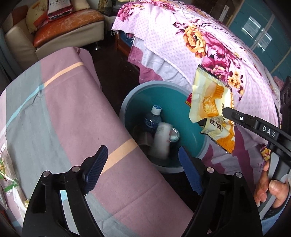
checking depth order, the point at (155, 198) or the dark plastic bottle at (152, 121) nearer the camera?
point at (155, 198)
Determine whether the snack wrapper at (209, 109) or the teal bin at (203, 148) is closer to the camera.
snack wrapper
How much farther from the viewer is the point at (93, 47) than the floral bedspread at (191, 42)? Report lengths in inches. Round it.
26
which of the can at (174, 134) and the striped cloth at (59, 116) does the camera see from farther away
can
